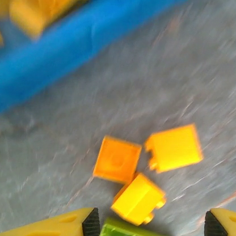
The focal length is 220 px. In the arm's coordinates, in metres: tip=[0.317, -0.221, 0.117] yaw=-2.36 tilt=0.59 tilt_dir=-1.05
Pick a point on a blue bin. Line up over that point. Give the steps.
Blue bin: pixel (39, 62)
Where the gripper would land: (136, 194)
Gap right in the image ≈ -0.065 m
Gap up in the image ≈ 0.088 m
Image right, in the arm's axes = (cos(yaw), sin(yaw)) = (cos(-2.36), sin(-2.36)) = (-0.710, -0.704)
Image up, in the arm's axes = (-sin(yaw), cos(yaw)) = (0.704, -0.710)
Move = gap right * image right + gap up * image up = -0.065 * (-0.710, -0.704) + 0.088 * (0.704, -0.710) = (0.108, -0.017) m
New position = tip + move = (0.317, -0.221) + (0.108, -0.017) = (0.425, -0.238) m
Distance to move = sqrt(0.108^2 + (-0.017)^2) = 0.109 m
Lined up before the move (within 0.02 m)? 0.109 >= 0.02, so no
